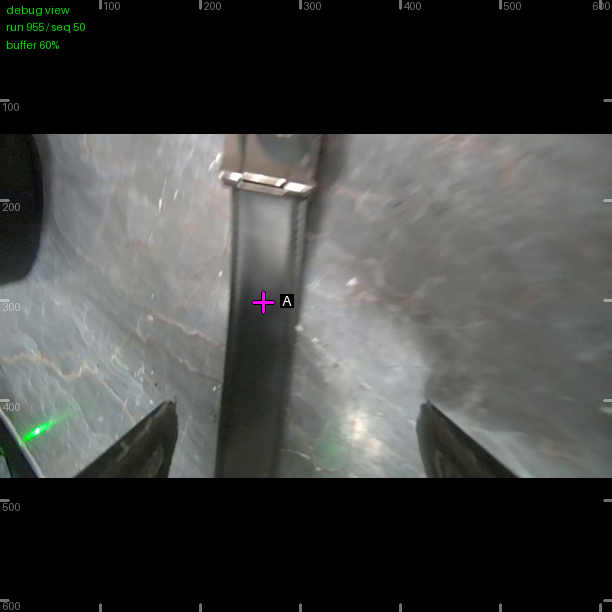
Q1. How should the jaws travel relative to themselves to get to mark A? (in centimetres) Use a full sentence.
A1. The displacement from the fingertips to mark A in the end-effector frame is 2.1 cm left, 2.3 cm up and 3.9 cm forward.

